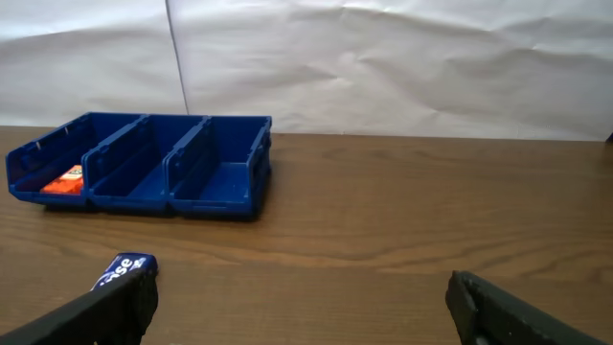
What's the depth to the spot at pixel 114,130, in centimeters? Around 46.8 centimeters
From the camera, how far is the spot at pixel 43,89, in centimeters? Around 63.5 centimeters
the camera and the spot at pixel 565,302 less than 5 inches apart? No
